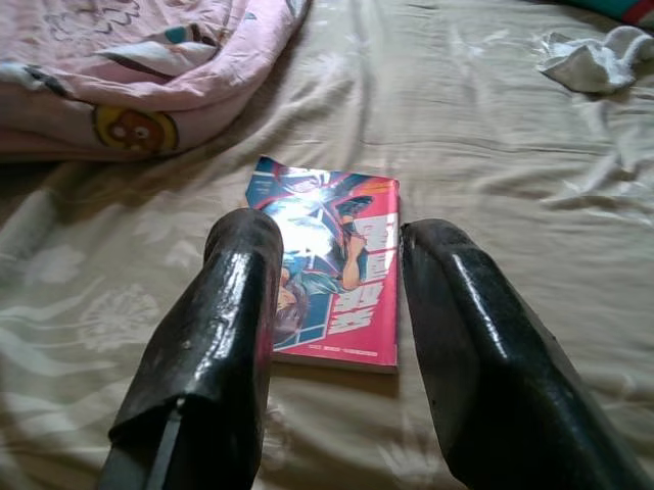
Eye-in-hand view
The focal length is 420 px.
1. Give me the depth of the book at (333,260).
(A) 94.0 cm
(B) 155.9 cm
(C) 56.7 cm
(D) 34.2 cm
D
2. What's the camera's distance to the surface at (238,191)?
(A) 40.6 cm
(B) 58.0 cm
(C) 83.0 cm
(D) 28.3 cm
A
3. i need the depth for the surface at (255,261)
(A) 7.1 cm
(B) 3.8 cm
A
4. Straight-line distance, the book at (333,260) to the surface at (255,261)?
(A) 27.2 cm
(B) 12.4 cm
A
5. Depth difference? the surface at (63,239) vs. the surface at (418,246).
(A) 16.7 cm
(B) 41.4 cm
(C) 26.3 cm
C
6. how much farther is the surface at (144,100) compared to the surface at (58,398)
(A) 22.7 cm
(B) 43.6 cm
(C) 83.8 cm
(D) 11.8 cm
D
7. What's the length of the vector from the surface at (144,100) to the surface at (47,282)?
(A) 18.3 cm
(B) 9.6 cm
A
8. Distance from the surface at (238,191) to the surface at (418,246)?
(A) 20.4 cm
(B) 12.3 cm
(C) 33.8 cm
C
